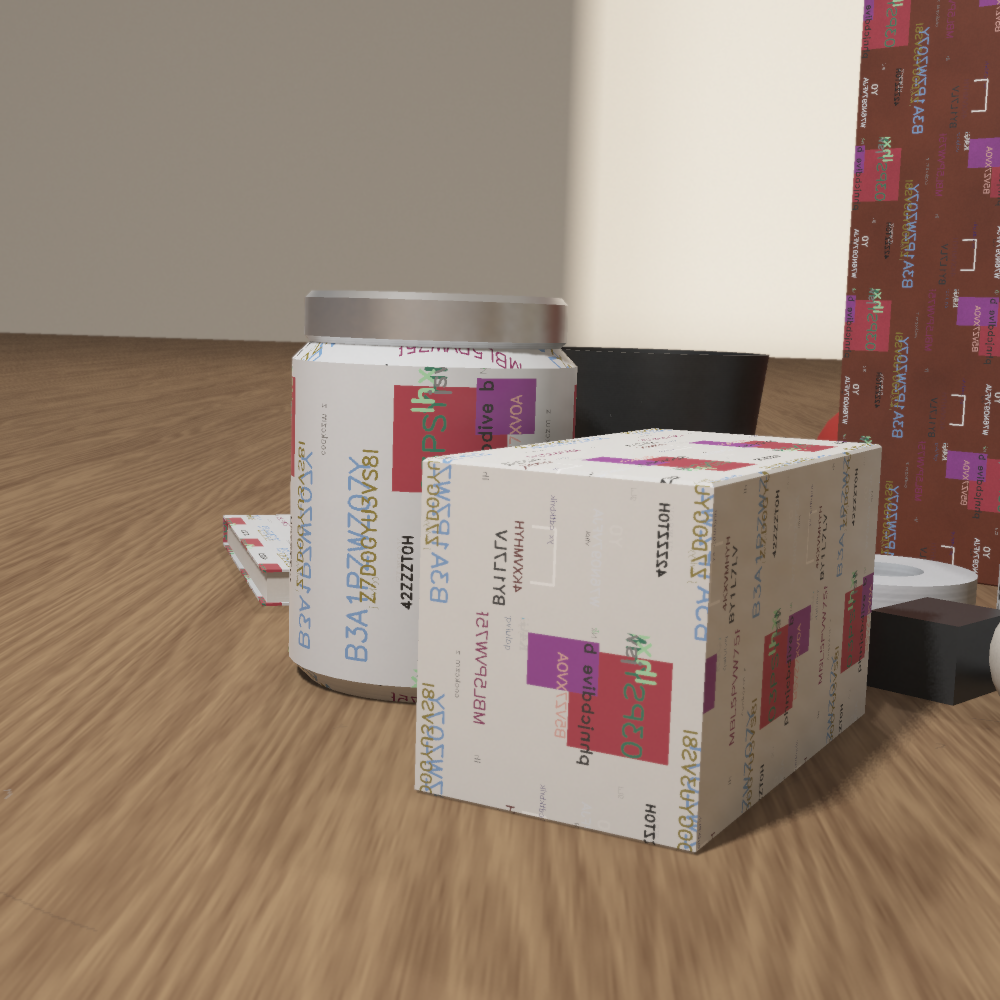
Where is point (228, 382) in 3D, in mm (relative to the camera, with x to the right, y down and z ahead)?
(-406, -176, 2136)

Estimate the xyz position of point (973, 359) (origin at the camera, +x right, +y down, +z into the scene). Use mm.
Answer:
(205, -61, 618)

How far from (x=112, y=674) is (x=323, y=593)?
0.073 metres

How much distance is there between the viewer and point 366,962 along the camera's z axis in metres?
0.242

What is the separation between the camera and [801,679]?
35.0 cm

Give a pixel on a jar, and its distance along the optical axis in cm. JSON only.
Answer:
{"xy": [373, 446], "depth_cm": 39.3}

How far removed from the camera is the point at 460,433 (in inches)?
15.39

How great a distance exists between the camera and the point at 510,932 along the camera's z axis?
0.840ft

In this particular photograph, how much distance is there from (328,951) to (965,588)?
0.339 metres

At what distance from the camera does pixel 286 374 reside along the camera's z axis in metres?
2.464

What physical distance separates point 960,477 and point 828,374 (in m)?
2.799

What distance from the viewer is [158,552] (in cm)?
64.0

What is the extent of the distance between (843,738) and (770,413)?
1442 mm

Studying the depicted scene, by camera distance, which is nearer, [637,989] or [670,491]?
[637,989]

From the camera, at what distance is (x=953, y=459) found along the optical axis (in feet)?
2.060

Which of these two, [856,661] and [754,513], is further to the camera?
[856,661]

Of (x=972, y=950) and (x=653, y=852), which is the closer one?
(x=972, y=950)

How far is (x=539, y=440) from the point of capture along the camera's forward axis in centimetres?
40.4
